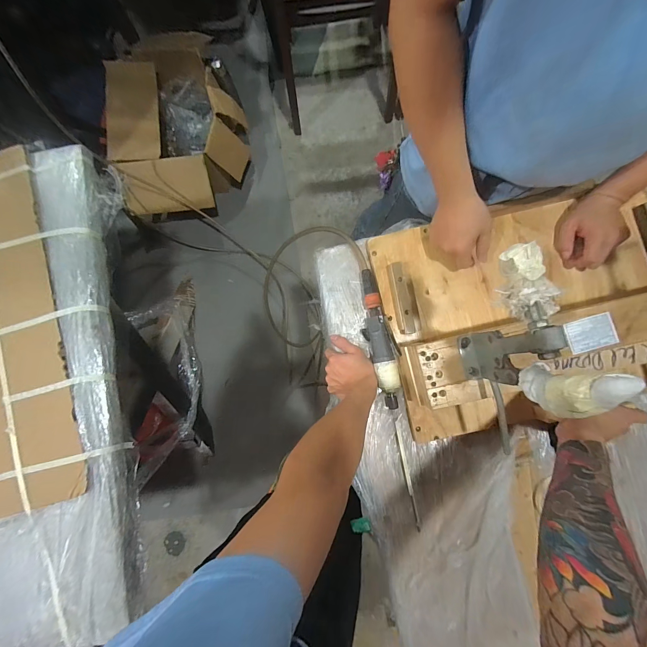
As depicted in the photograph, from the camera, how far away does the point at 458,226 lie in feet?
1.539

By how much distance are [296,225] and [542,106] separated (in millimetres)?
1094

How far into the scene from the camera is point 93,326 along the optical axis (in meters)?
0.601

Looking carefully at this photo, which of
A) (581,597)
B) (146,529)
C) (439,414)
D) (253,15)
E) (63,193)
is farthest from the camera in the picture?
(253,15)

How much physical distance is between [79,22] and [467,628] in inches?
90.27

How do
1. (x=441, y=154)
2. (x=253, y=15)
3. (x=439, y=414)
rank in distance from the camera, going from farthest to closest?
(x=253, y=15)
(x=439, y=414)
(x=441, y=154)

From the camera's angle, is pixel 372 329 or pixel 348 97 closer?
pixel 372 329

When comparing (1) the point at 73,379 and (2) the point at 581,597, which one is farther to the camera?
(1) the point at 73,379

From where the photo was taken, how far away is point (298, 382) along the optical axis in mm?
1341

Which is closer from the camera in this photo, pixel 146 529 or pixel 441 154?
pixel 441 154

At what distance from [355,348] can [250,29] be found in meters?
1.752

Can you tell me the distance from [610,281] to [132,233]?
1.616 metres

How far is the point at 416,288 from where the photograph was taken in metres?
0.562

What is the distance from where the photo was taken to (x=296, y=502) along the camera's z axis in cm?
25.8

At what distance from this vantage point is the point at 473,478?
0.533 m

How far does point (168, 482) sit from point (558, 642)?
1.448 metres

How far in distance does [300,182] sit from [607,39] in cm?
121.6

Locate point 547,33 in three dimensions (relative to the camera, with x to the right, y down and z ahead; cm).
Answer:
(22.4, -29.0, 29.8)

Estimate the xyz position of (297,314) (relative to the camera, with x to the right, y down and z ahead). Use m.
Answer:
(-0.118, -0.039, 1.339)

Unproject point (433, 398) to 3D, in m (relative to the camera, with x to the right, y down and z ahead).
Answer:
(0.171, 0.117, 0.465)

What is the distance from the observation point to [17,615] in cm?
57.1

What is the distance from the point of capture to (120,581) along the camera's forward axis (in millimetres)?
558

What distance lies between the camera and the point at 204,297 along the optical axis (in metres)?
1.354
